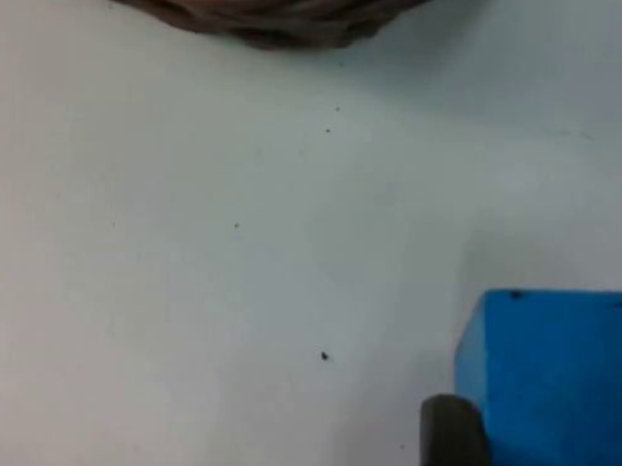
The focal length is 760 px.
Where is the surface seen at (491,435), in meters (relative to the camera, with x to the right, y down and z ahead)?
(0.023, 0.026, 0.098)

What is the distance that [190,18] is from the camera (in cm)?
17.0

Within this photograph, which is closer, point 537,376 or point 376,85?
point 537,376

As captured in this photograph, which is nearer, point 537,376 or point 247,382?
point 537,376

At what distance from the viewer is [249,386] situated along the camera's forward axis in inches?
6.11

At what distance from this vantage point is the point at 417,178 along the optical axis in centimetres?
16.8

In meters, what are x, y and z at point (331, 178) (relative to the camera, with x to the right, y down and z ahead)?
(0.005, -0.012, 0.170)

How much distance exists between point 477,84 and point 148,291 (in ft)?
0.287

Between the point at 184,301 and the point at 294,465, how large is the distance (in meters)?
0.041

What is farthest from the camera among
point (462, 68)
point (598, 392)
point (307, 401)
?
point (462, 68)

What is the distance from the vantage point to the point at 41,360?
0.528 ft

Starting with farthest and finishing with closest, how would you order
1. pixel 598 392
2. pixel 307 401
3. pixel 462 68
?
1. pixel 462 68
2. pixel 307 401
3. pixel 598 392

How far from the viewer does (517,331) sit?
0.343ft

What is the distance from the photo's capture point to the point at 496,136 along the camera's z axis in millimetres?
170

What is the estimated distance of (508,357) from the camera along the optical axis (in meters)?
0.103

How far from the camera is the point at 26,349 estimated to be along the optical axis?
6.39 inches

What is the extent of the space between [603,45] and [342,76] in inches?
2.39

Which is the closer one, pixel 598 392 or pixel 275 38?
pixel 598 392

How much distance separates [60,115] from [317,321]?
78 mm

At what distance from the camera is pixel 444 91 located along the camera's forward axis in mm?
175

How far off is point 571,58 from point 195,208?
0.304 feet

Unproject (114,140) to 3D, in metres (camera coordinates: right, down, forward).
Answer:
(-0.045, -0.021, 0.177)

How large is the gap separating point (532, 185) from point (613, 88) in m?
0.031
